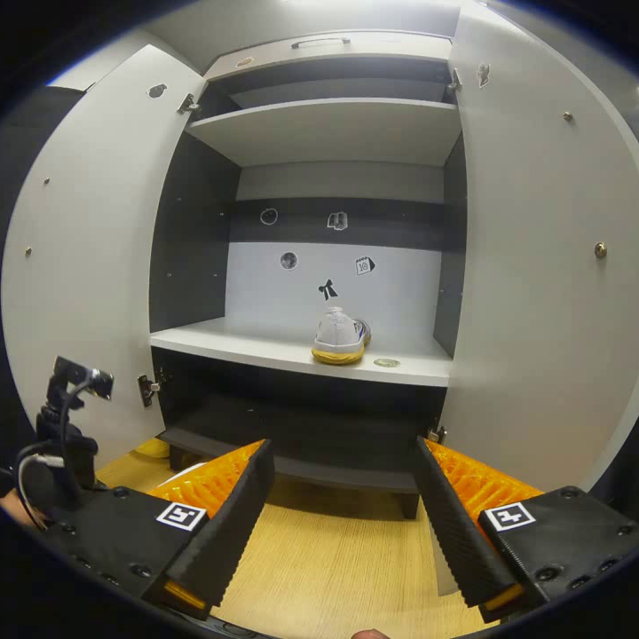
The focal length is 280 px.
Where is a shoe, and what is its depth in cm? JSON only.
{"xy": [342, 331], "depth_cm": 35.2}
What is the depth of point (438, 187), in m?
0.54
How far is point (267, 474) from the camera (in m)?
0.12
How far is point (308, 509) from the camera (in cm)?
38.8
